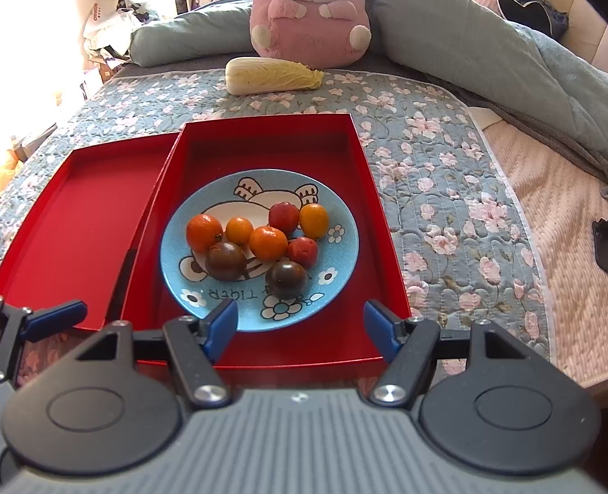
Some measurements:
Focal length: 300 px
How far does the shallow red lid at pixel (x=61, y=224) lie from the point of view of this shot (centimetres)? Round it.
around 36 centimetres
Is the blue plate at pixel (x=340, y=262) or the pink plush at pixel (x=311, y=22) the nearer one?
the blue plate
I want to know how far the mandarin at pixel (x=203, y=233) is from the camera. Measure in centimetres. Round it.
around 31 centimetres
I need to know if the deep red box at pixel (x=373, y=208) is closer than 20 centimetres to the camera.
nope
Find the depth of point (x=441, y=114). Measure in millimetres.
around 505 millimetres
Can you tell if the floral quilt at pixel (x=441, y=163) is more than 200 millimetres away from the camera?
yep
